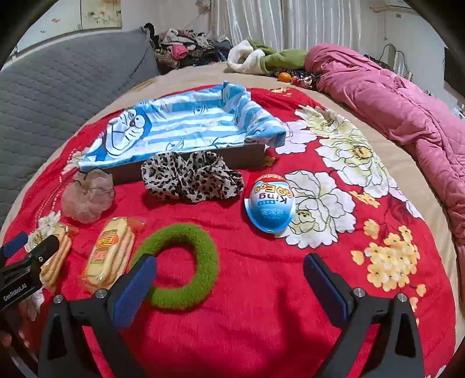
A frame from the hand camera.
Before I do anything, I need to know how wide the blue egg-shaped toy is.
~4.8 centimetres

